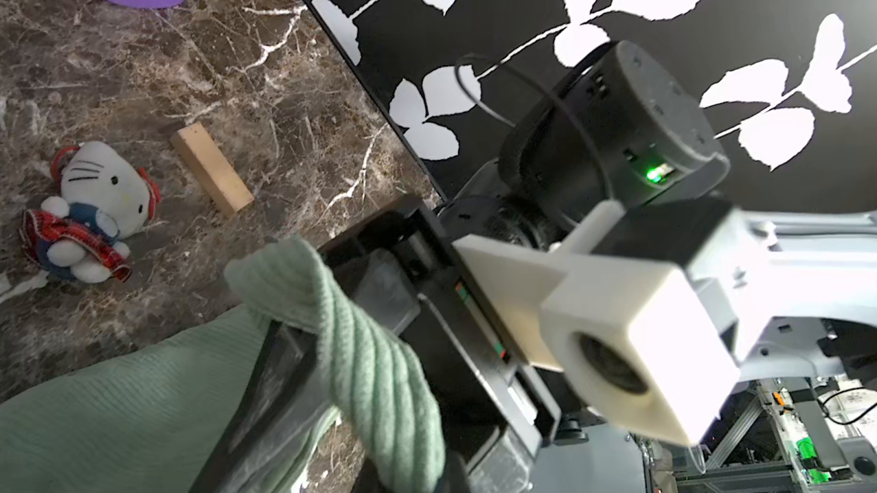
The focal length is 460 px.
<question>is the loose white cat plush on the left or right of the robot's hand in this shot?</question>
<answer>left</answer>
<question>to line up with the wooden block at (210, 169), should the gripper go left or right?</question>
<answer>left</answer>
<question>Would going 10 centimetres forward take the gripper's fingertips beyond the loose white cat plush? Answer yes or no.</question>
<answer>No</answer>
